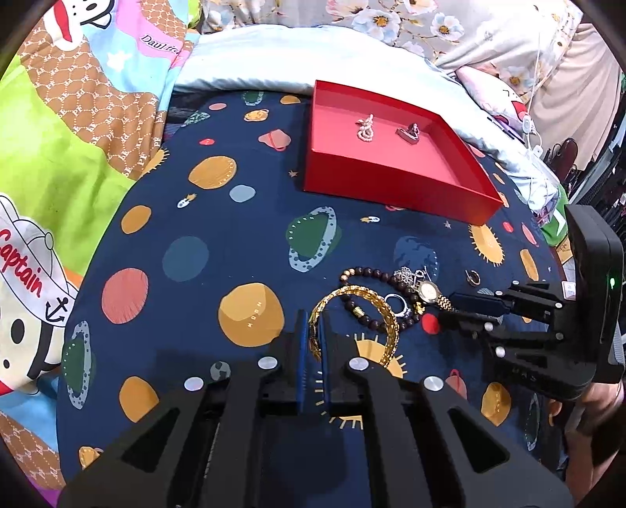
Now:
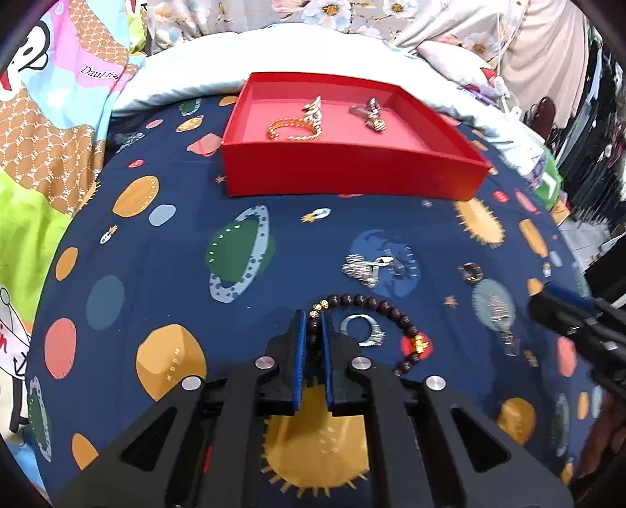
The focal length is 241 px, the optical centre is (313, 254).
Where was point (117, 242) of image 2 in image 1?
[197, 209]
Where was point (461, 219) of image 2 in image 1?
[473, 240]
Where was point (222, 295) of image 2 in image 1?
[299, 266]
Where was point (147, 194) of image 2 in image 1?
[225, 172]
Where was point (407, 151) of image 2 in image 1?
[442, 182]
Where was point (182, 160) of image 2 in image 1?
[257, 149]
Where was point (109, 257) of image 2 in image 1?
[189, 220]
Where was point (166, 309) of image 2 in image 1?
[250, 270]
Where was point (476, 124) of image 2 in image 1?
[499, 158]
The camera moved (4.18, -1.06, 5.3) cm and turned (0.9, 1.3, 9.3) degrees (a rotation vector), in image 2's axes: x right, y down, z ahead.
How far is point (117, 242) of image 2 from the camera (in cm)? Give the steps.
In image 1: (197, 209)
Lens distortion: too large to triangulate
Estimated depth ≈ 14.6 cm
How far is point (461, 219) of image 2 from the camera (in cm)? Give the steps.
In image 1: (473, 240)
Lens distortion: too large to triangulate
Estimated depth ≈ 19.9 cm
